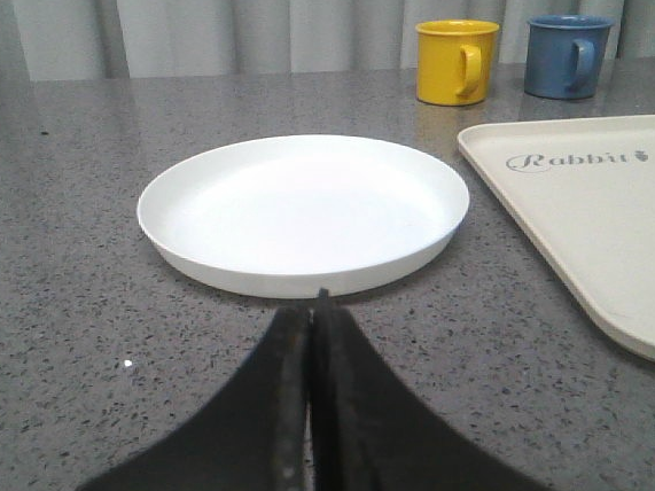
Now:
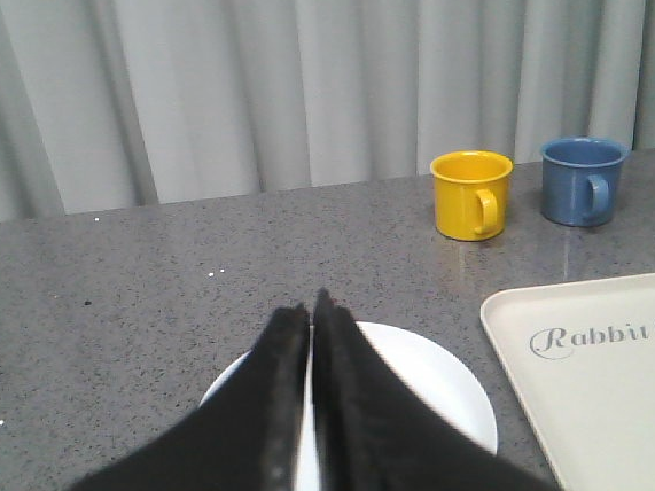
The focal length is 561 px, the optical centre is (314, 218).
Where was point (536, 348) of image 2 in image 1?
[513, 166]
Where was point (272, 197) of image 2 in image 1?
[249, 77]
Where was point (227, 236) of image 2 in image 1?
[199, 100]
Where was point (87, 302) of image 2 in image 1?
[45, 136]
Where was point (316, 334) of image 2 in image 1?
on the gripper
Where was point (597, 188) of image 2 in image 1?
[582, 50]
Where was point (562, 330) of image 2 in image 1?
[540, 156]
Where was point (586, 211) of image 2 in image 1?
[569, 79]
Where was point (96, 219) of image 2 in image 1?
[62, 87]
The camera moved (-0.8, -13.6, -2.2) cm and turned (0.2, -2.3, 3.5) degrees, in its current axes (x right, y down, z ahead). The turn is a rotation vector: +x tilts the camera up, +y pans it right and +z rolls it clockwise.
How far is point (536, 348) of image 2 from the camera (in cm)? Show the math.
Match in image 1: (513, 166)
Lens distortion: small
Corrected for the turn = (513, 166) rotated by (-0.2, 2.3, -3.5) degrees = (535, 154)
Shift in y = 154 − 348 = -194 px
Pixels from centre = 154 − 218 = -64 px
Depth = (focal length × move down − pixels from centre × move ahead) ÷ shift = (561 × (-13.6) − (-64) × (-2.2)) ÷ (-194) = (-7629.6 − 140.8) ÷ (-194) = -7770.4 ÷ (-194) = 40.1 cm
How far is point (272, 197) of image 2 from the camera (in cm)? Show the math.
Match in image 1: (249, 77)
Lens distortion: small
Corrected for the turn = (249, 77) rotated by (-0.2, 2.3, -3.5) degrees = (263, 83)
Shift in y = 83 − 197 = -114 px
Pixels from centre = 83 − 218 = -135 px
Depth = (focal length × move down − pixels from centre × move ahead) ÷ shift = (561 × (-13.6) − (-135) × (-2.2)) ÷ (-114) = (-7629.6 − 297) ÷ (-114) = -7926.6 ÷ (-114) = 69.5 cm
